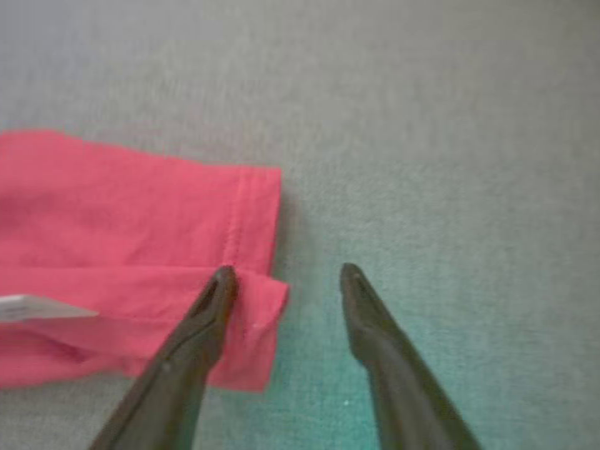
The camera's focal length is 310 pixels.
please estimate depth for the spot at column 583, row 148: Relative to the camera, the spot at column 583, row 148 sits at a depth of 16.8 cm.
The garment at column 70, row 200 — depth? The camera's distance to the garment at column 70, row 200 comes out to 12.0 cm.
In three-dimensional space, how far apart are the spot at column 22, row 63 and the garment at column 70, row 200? The segment joining the spot at column 22, row 63 and the garment at column 70, row 200 has a length of 12.2 cm.
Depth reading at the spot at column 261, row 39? The picture puts the spot at column 261, row 39 at a depth of 18.8 cm.
